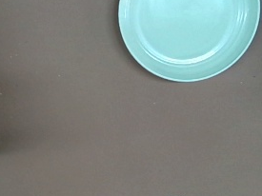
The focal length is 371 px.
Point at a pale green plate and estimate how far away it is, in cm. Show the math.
Location: (190, 10)
Edges: (118, 11), (260, 11)
Span in pixels = 260 - 118 = 142 px
Actual span: about 20.0 cm
Distance from the camera = focal length * actual span / span in pixels = 371 * 20.0 / 142 = 52.3 cm
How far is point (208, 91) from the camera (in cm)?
56.1
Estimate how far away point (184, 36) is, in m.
0.538
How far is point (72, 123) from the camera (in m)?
0.574
